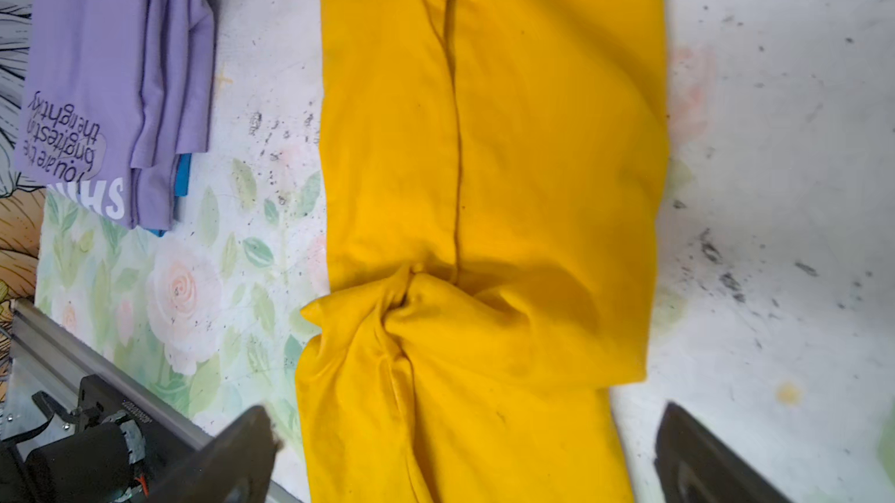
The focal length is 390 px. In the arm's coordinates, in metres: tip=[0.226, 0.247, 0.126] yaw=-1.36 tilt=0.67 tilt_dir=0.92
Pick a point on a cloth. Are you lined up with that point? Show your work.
Cloth: at (495, 146)
Where the gripper would land, going straight down: (543, 337)
Offset right in the picture ≈ -0.037 m
Offset up in the picture ≈ 0.082 m
Picture right, in the arm's axes = (cos(yaw), sin(yaw)) = (cos(-1.36), sin(-1.36)) = (0.209, -0.978)
Picture up, in the arm's axes = (-sin(yaw), cos(yaw)) = (0.978, 0.209)
Move = offset right * picture right + offset up * picture up = -0.037 * (0.209, -0.978) + 0.082 * (0.978, 0.209) = (0.072, 0.053) m
New position = tip + move = (0.226, 0.247) + (0.072, 0.053) = (0.298, 0.300) m
Distance to move = sqrt(0.072^2 + 0.053^2) = 0.089 m
Lined up (within 0.02 m)? 0.089 >= 0.02, so no
